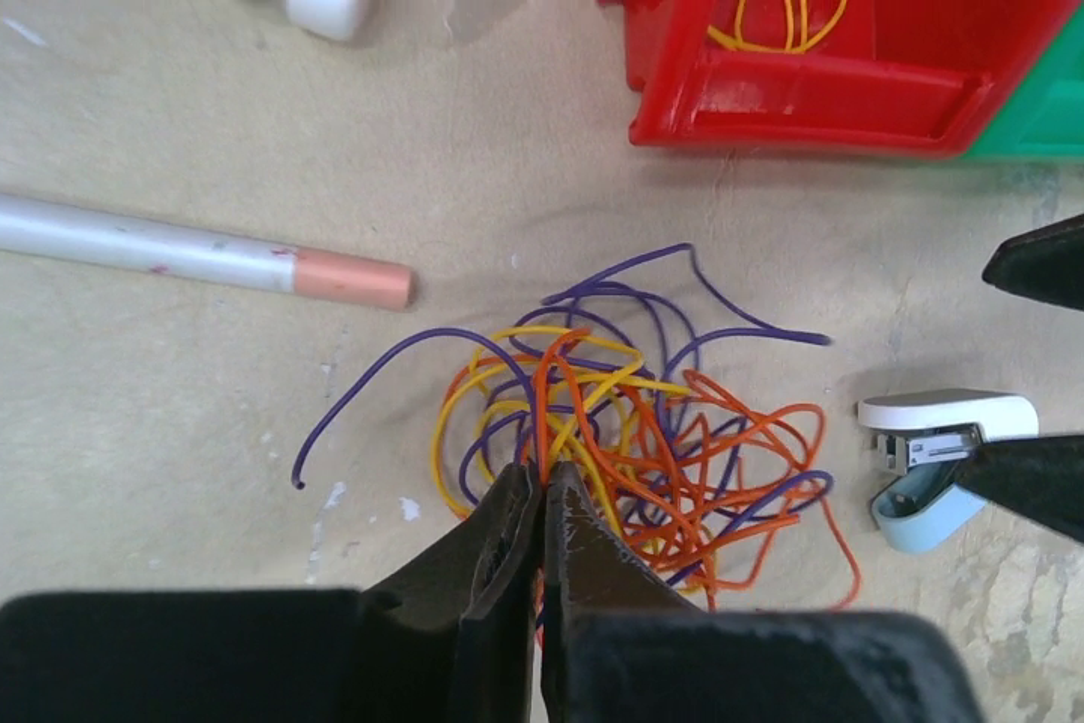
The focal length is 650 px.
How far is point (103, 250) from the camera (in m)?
0.161
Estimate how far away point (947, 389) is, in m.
0.250
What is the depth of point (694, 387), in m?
0.219
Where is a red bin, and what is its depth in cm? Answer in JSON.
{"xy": [899, 89], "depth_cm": 19.2}
